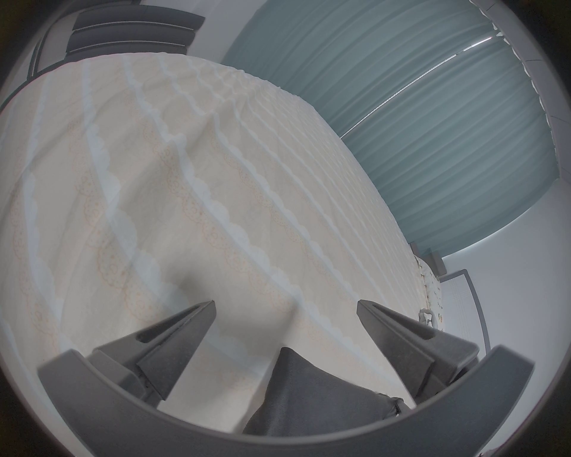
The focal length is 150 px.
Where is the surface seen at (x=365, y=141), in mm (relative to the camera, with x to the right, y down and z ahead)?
(696, -754, 1141)

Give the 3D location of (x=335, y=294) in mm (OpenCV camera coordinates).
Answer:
(69, 91, 197)

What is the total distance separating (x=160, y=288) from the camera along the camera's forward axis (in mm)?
82

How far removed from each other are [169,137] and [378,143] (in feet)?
4.878

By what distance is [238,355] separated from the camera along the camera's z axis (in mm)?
94

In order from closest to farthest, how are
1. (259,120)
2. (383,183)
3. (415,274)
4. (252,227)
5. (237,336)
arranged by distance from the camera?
1. (237,336)
2. (252,227)
3. (259,120)
4. (415,274)
5. (383,183)

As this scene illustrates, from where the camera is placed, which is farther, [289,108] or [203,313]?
[289,108]

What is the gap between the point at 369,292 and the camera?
0.875 ft

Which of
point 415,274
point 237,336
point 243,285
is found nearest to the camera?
point 237,336

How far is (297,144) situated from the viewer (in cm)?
33.8

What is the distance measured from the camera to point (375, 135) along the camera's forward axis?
107.5cm

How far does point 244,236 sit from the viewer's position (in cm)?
14.4

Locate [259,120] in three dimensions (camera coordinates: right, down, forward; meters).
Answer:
(-0.052, -0.217, 0.271)

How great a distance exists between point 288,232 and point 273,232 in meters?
0.023

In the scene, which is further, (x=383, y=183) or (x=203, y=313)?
(x=383, y=183)

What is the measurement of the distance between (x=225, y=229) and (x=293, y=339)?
0.401 ft

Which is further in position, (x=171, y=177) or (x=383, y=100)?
(x=383, y=100)

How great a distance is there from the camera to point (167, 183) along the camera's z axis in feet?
0.362

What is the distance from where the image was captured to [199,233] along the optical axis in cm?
11.6

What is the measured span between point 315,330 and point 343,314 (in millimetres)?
64

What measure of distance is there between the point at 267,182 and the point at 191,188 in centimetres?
10.1

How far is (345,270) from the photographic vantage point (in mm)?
240

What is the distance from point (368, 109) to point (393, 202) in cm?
87.1
